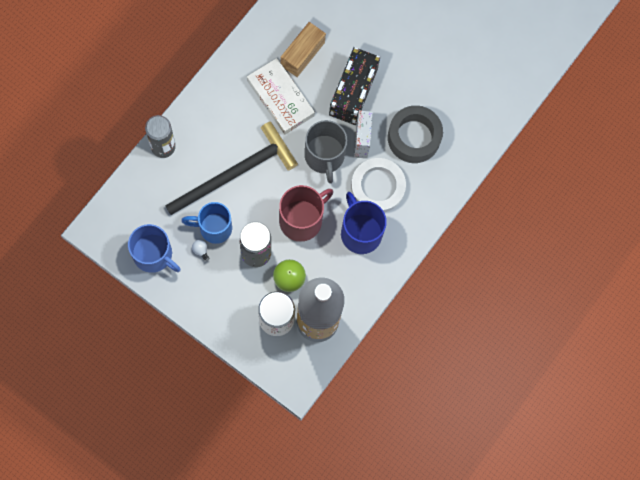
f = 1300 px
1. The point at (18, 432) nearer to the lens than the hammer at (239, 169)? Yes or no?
no
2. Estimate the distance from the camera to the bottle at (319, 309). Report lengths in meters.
The camera is 2.45 m from the bottle at (319, 309).
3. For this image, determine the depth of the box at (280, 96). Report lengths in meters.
2.80 m or so.
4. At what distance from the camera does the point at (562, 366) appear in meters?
Approximately 3.48 m.
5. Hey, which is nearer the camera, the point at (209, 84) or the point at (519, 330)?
The point at (209, 84).
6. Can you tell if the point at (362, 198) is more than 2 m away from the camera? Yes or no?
yes
